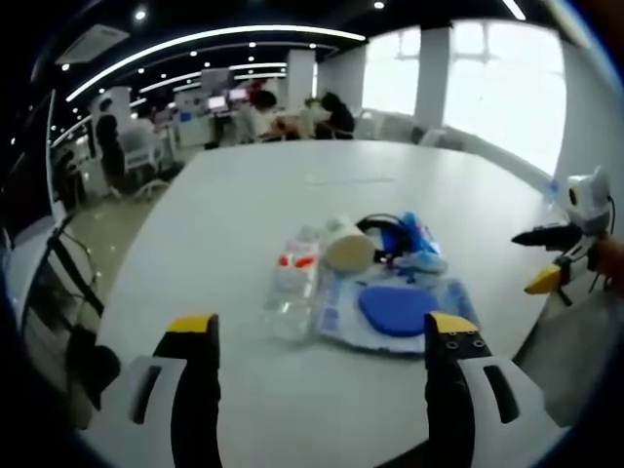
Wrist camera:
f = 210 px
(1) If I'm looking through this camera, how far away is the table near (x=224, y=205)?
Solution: about 1.5 ft
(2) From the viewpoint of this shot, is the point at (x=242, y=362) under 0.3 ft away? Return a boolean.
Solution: false
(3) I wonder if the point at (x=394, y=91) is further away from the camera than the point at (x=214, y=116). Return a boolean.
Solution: true
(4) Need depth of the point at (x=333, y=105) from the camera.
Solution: about 7.7 ft
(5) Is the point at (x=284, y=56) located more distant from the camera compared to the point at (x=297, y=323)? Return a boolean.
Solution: true
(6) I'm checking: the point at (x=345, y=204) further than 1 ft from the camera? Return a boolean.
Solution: true
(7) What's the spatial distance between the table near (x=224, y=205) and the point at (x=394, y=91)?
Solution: about 13.0 ft
